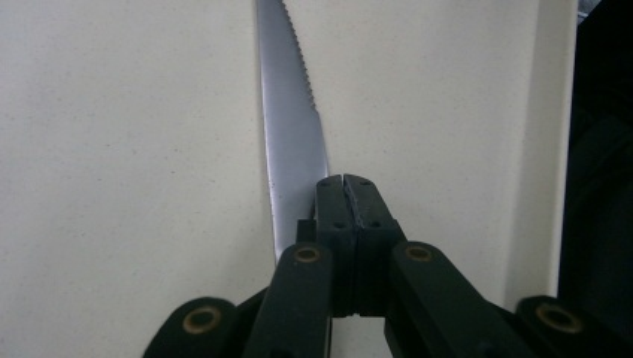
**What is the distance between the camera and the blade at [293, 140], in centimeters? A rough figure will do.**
10 cm

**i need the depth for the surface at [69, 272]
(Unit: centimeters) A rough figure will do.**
10 cm

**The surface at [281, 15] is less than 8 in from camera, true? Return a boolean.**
true

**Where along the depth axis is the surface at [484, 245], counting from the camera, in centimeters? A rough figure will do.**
12 cm

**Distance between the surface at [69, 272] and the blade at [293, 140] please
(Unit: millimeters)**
80 mm

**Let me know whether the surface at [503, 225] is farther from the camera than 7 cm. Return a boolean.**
true

